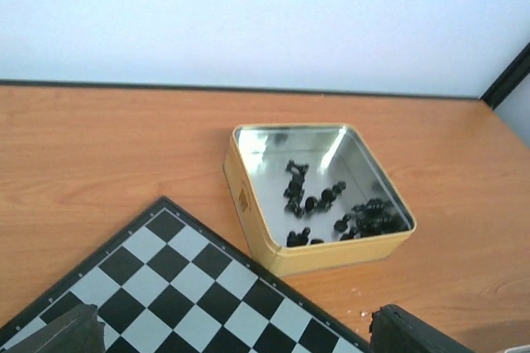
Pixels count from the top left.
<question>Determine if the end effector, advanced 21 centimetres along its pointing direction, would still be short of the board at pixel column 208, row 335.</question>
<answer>no</answer>
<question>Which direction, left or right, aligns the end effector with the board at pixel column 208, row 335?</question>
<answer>Relative to my fingers, the board at pixel column 208, row 335 is on my left.</answer>
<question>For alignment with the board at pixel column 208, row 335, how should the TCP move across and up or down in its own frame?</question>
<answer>To center the board at pixel column 208, row 335 on the tool axis, the gripper moves 2.5 centimetres to the left and 17.4 centimetres down.</answer>
